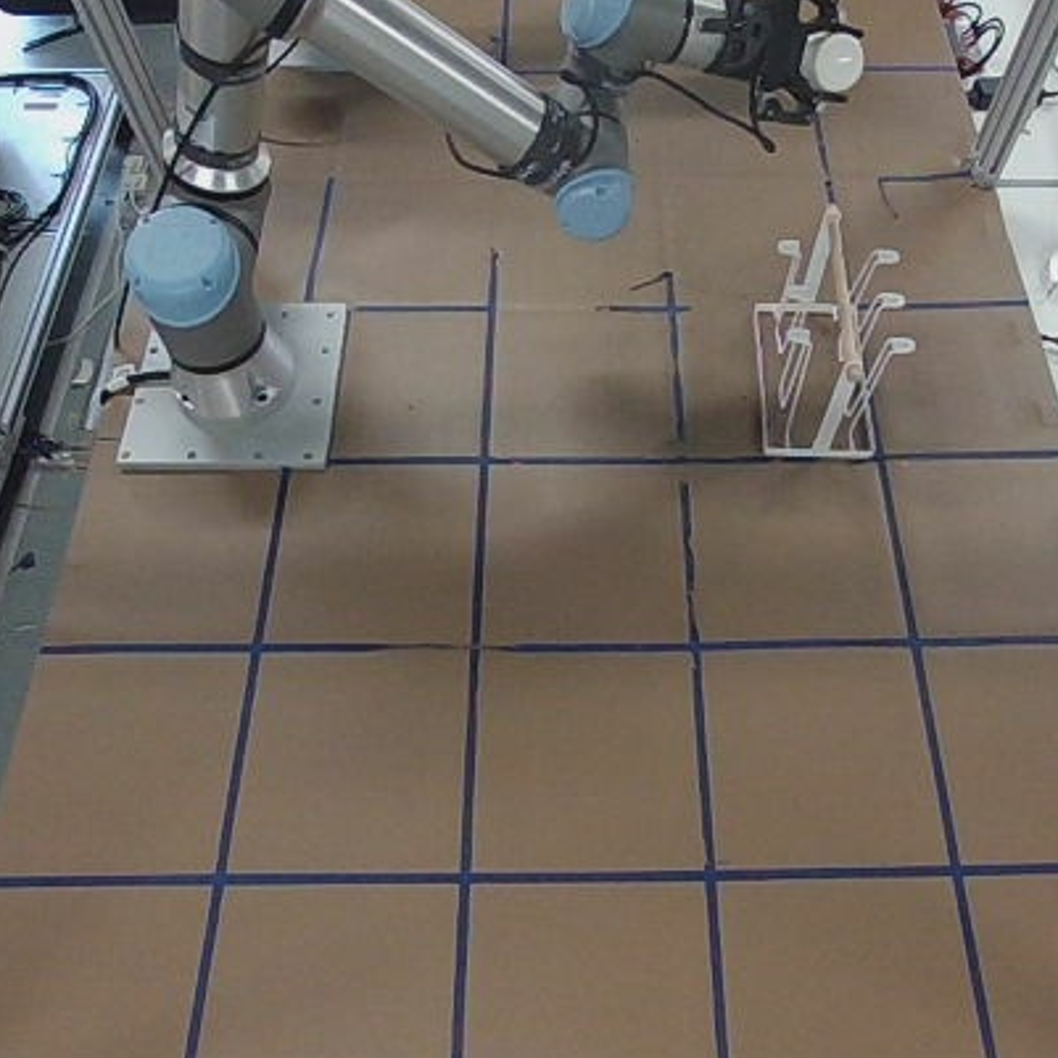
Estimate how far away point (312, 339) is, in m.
1.260
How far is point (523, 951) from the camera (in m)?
0.911
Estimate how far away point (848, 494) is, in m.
1.150
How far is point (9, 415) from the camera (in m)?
2.028
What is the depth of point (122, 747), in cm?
100.8
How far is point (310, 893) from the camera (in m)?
0.939
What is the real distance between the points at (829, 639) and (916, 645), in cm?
9.4
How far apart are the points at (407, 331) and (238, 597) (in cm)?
41.3
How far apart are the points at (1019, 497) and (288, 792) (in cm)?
88.3
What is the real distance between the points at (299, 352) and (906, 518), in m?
0.772
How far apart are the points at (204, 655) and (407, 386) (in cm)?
40.8
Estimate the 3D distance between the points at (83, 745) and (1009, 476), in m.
1.076
